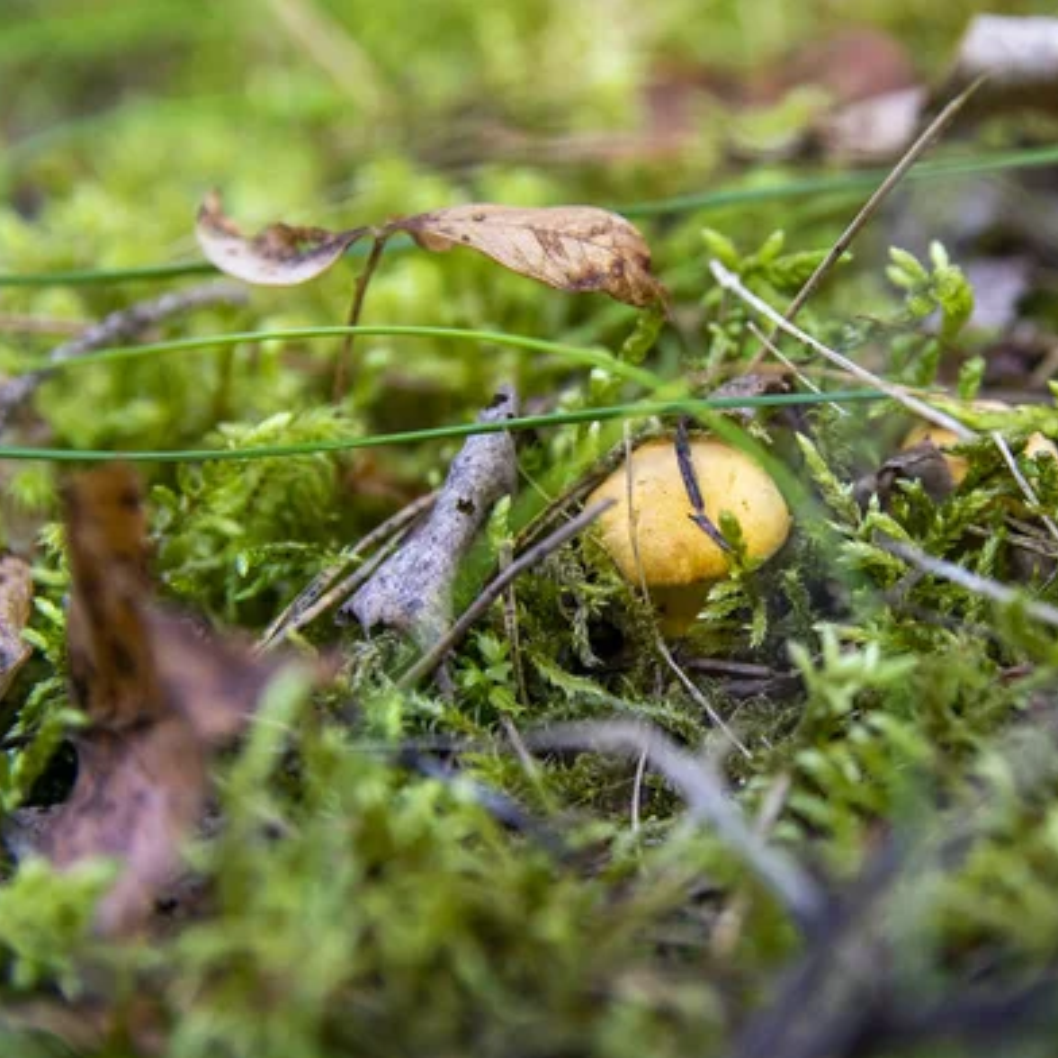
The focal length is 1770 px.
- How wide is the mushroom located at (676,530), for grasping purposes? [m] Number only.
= 0.018
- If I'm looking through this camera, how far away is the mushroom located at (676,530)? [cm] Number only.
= 18.5
